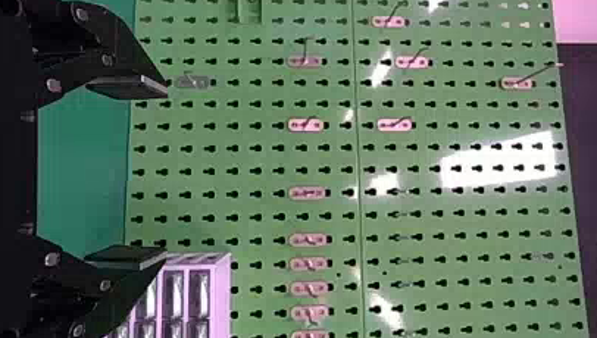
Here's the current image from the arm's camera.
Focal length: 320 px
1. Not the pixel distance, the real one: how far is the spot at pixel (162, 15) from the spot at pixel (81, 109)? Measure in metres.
0.306 m
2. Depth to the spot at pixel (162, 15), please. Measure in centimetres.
72.1 cm
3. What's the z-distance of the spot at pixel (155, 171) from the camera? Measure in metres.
0.675 m
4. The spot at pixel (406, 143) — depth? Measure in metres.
0.705 m
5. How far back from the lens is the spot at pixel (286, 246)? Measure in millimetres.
668 mm
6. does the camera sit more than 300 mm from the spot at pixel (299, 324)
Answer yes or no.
yes
